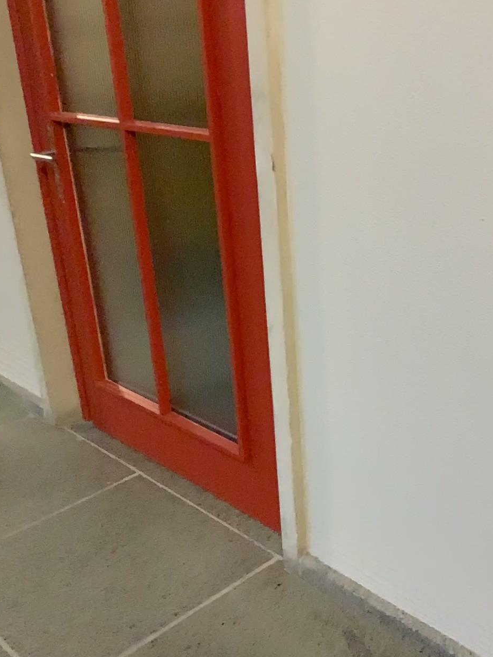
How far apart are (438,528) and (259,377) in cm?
65

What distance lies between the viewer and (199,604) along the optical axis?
214 centimetres

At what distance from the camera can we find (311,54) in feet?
5.50

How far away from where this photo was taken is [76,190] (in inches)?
112

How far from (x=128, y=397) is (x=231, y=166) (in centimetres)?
109

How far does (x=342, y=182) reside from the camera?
5.61ft

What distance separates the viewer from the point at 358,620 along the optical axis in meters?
2.01

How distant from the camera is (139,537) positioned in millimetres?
2441

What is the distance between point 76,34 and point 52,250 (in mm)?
700

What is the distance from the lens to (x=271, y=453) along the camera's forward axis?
88.3 inches

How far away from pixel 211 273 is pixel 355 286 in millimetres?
1821

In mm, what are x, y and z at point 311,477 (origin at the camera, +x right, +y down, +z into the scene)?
(160, 367, 2069)

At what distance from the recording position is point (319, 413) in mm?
1981

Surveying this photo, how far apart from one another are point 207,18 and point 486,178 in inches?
31.5

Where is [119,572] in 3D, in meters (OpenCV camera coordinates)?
(-0.34, 0.66, 2.29)

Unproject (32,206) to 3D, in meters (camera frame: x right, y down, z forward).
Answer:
(-0.70, -0.40, 2.83)

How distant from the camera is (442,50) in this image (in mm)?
1443
